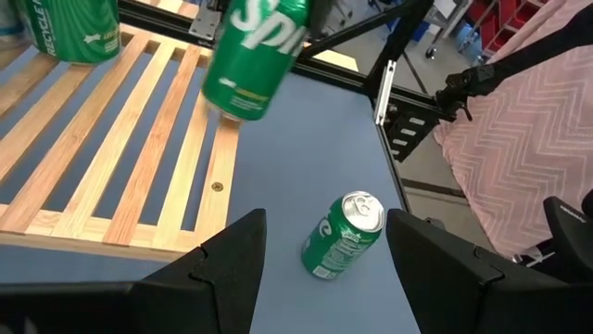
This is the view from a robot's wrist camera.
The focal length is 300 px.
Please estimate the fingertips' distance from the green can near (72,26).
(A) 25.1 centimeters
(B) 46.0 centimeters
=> (A) 25.1 centimeters
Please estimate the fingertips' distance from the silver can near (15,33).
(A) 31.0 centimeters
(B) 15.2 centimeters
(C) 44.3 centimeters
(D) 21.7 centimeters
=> (A) 31.0 centimeters
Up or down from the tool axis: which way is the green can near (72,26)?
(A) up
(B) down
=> (A) up
